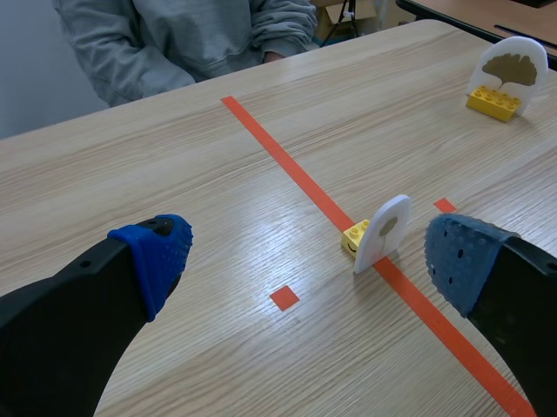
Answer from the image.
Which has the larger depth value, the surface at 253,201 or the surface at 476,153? The surface at 476,153.
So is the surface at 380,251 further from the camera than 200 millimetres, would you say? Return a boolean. True
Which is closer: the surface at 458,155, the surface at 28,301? The surface at 28,301.
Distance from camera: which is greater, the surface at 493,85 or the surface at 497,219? The surface at 493,85.
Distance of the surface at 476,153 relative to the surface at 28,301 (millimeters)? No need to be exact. 504 millimetres.
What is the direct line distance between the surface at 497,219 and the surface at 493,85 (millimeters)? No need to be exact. 253 millimetres.
